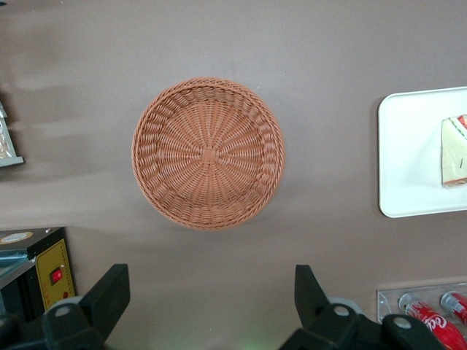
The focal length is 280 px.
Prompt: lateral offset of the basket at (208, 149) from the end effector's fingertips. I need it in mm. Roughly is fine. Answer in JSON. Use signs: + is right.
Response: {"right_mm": -41}

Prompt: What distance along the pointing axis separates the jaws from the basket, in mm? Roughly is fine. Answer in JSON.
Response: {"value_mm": 434}

